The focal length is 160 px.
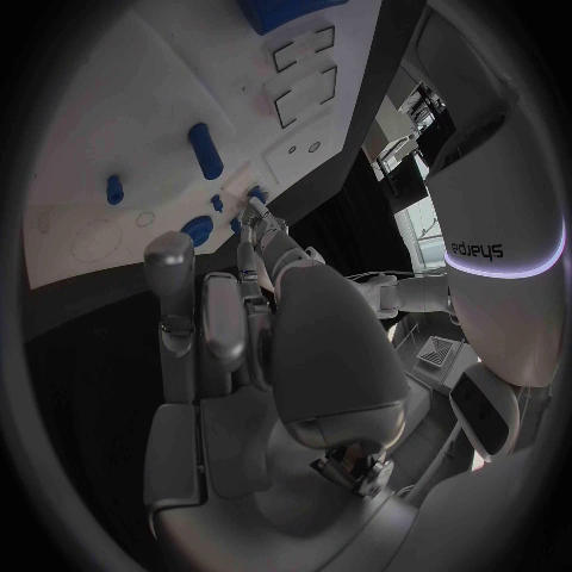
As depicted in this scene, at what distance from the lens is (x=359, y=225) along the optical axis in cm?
138.3

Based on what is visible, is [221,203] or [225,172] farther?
[221,203]

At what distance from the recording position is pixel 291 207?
50.3 cm

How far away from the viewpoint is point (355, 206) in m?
1.37

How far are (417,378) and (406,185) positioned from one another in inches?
91.88

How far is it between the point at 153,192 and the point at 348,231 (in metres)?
1.55

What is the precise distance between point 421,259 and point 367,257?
2.67m

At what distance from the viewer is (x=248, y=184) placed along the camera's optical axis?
0.728ft

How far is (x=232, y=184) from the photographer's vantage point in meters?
0.20

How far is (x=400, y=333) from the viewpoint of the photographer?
2722 mm

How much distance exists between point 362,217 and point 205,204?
1516 millimetres

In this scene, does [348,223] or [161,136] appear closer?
[161,136]

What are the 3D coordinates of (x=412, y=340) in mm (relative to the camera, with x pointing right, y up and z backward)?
(2666, -905, -2533)

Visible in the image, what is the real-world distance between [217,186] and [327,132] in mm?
182

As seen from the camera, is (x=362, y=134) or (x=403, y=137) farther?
(x=403, y=137)

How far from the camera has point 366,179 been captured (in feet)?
4.26

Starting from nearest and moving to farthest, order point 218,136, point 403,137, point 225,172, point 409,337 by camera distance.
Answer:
point 218,136, point 225,172, point 403,137, point 409,337

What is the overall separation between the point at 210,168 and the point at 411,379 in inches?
122.20

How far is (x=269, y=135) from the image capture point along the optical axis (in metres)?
0.16

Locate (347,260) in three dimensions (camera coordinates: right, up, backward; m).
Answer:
(0.631, 0.190, -1.457)

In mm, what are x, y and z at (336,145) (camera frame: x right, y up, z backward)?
(111, 226, -267)

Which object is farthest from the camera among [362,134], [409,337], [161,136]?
[409,337]

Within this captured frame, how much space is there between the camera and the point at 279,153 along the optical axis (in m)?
0.20
